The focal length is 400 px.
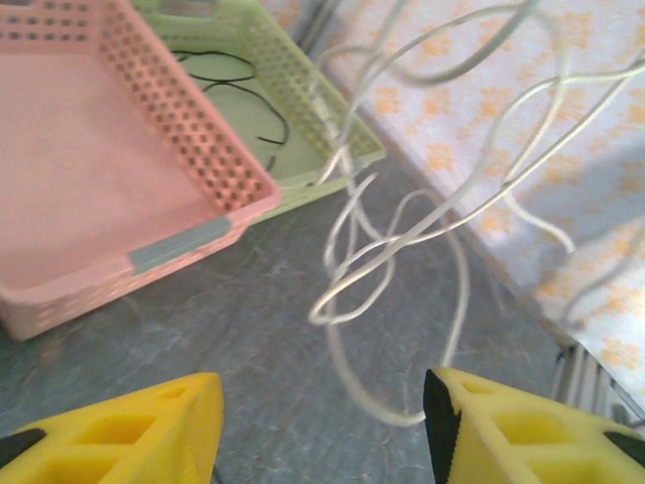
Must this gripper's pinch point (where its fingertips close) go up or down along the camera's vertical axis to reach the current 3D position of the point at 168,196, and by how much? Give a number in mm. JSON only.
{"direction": "up", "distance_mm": 79}

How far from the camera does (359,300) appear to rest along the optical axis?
1.443 ft

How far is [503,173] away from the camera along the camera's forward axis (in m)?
0.639

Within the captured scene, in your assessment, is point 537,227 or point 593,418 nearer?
point 593,418

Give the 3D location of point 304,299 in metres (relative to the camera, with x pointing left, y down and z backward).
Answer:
(0.013, 0.058, -0.401)

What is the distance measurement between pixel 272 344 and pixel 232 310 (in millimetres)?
47

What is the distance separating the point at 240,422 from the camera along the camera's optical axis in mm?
301

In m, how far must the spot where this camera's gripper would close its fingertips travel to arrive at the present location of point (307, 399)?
0.267

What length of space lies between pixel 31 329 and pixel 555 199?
2.181ft

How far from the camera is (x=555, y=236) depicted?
62.3cm

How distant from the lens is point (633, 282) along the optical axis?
581 mm

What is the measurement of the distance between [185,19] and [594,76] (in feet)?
1.761

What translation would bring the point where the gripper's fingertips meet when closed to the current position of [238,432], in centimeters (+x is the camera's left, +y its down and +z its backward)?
(6.1, 10.7, -20.3)

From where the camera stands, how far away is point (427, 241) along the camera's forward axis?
58.3 cm

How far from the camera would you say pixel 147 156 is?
1.282 ft

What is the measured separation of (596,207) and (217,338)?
568 mm

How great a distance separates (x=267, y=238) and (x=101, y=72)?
0.252m

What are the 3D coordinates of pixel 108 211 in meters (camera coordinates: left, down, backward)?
(0.179, -0.027, -0.336)

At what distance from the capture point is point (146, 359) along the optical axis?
29.1cm

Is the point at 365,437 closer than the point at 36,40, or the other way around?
the point at 365,437

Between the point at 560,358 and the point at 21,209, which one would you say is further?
the point at 560,358

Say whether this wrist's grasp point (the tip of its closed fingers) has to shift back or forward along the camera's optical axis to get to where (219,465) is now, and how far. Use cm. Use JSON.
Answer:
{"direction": "forward", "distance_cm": 18.4}

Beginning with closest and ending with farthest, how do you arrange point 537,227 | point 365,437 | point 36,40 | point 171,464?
point 171,464
point 365,437
point 36,40
point 537,227

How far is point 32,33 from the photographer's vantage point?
372 millimetres

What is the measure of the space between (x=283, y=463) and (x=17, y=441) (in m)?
0.275

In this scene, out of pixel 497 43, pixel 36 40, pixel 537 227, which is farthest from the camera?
pixel 537 227

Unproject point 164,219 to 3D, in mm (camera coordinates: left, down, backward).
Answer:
(140, -22, -362)
